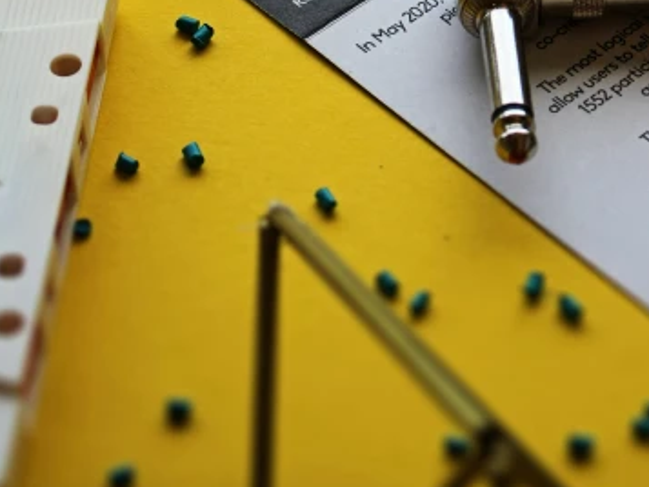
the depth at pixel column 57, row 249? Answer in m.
It's roughly 0.433 meters from the lens.
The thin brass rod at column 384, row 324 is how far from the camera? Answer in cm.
The camera is 37.2 centimeters from the thin brass rod at column 384, row 324.
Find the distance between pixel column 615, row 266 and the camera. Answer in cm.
43.6 centimeters, roughly.
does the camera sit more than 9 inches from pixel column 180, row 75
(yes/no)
Yes.
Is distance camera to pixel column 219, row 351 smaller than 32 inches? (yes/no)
Yes.
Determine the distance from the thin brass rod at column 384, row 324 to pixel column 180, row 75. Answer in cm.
Straight line: 10.0 centimeters.
